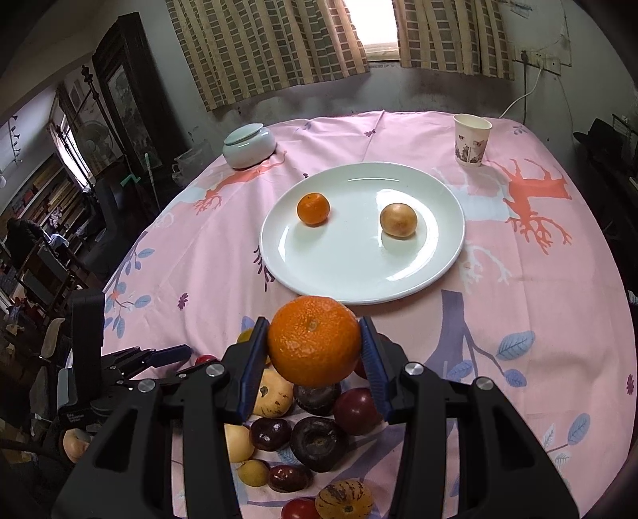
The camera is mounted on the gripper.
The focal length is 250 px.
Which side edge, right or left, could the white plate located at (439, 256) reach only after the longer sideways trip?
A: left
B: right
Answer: A: left
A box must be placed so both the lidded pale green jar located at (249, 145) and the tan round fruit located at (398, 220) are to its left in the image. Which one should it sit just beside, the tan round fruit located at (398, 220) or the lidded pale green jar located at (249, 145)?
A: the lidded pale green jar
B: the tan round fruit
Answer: B: the tan round fruit
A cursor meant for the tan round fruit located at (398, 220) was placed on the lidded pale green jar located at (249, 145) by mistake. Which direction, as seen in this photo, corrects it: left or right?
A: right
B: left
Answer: A: right
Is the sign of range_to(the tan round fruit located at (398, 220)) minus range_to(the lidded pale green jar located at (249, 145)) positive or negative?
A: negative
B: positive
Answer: A: negative
